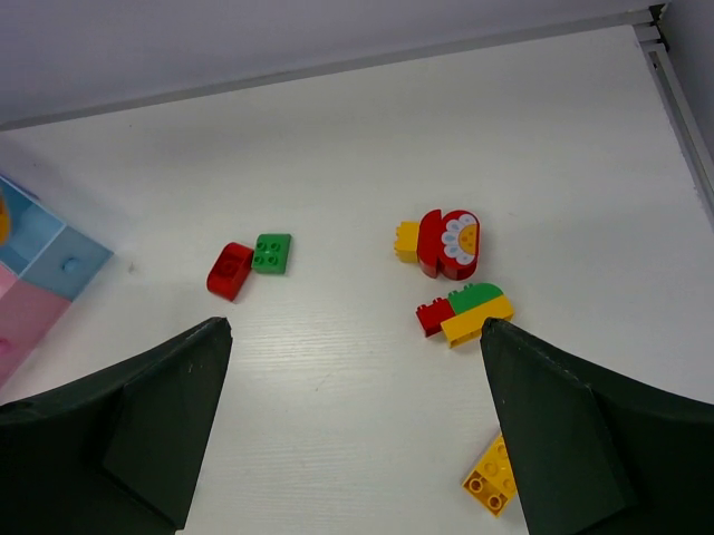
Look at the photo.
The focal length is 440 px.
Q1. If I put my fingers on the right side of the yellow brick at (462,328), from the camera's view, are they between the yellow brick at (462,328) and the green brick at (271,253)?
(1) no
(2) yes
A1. 1

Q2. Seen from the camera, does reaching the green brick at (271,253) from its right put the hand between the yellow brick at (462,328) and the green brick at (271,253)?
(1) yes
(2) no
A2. 1

